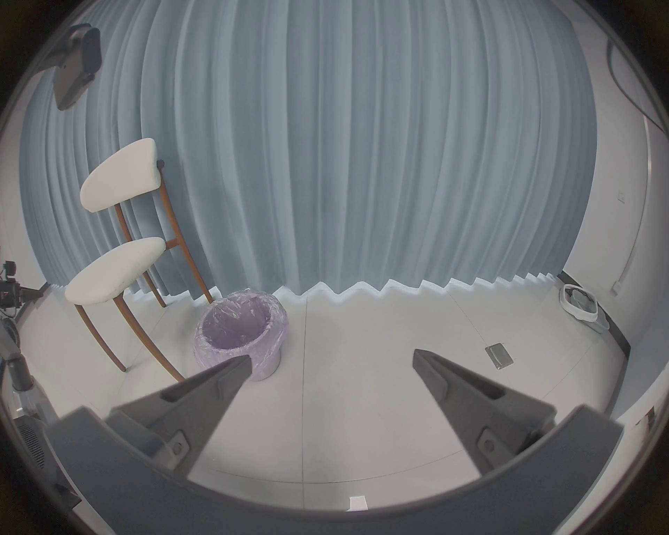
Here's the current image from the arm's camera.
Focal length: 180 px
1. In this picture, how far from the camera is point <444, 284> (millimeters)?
876 mm
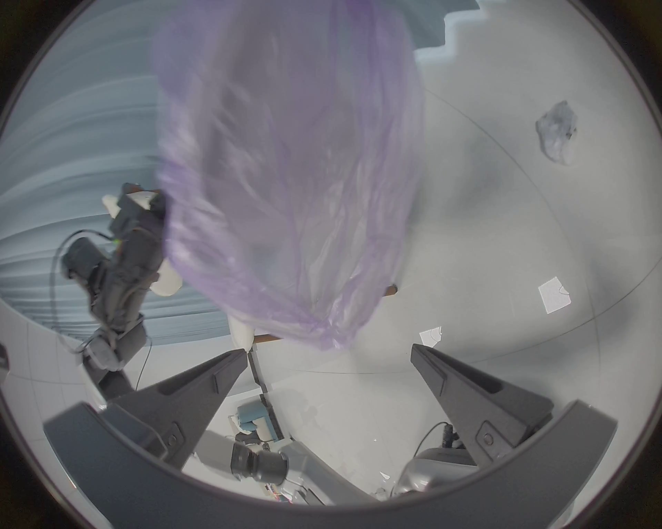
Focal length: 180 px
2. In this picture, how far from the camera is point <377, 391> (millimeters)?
608 mm
